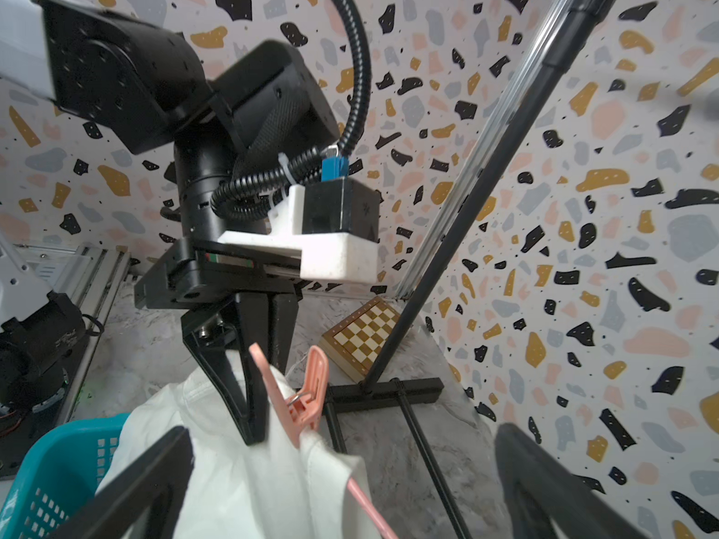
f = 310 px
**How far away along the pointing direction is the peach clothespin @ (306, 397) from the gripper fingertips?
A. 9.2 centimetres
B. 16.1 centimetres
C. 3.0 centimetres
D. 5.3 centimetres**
D. 5.3 centimetres

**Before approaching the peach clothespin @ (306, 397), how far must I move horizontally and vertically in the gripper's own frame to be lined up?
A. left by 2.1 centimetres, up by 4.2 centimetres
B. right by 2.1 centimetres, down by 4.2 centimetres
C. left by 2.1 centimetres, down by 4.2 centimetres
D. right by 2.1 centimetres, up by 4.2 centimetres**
C. left by 2.1 centimetres, down by 4.2 centimetres

